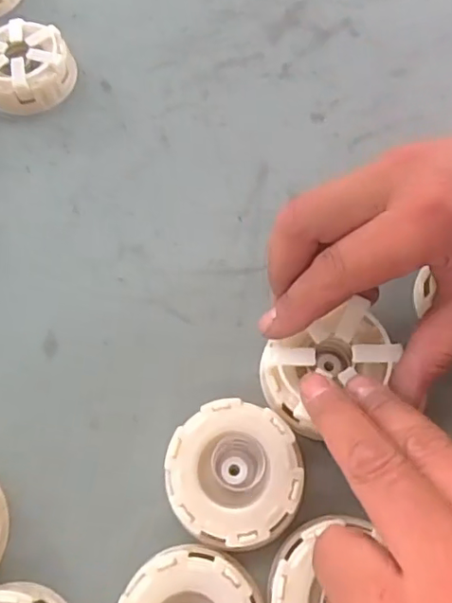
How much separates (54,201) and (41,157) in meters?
0.033

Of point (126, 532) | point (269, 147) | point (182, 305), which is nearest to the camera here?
point (126, 532)

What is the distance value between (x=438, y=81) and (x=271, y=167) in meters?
0.130

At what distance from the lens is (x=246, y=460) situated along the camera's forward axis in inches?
10.02

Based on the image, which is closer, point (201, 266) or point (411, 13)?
point (201, 266)

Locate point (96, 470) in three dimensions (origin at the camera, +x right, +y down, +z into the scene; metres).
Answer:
(-0.063, 0.082, 0.271)

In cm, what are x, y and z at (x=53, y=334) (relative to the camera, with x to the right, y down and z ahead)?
(-9.4, 1.8, 29.8)

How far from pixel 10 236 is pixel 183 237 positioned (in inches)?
4.02

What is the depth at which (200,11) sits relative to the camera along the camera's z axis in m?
0.386

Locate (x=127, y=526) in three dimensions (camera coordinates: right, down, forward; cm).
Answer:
(-4.6, 10.4, 26.1)

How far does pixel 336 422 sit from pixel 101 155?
22.4cm

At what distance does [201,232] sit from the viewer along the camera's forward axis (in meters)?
0.321

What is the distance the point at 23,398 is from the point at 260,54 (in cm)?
26.8

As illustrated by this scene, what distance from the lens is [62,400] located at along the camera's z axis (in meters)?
0.285

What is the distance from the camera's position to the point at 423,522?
17.3 cm

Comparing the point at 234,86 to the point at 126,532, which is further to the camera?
the point at 234,86

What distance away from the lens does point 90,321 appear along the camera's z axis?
0.302 meters

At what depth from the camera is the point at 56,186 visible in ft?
1.081

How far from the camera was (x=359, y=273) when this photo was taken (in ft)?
0.715

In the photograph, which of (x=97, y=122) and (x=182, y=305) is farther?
(x=97, y=122)

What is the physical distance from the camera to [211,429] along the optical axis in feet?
0.837

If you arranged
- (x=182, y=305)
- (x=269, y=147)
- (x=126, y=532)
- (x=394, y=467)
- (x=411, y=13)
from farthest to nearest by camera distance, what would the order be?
(x=411, y=13), (x=269, y=147), (x=182, y=305), (x=126, y=532), (x=394, y=467)

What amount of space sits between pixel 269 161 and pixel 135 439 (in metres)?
0.181
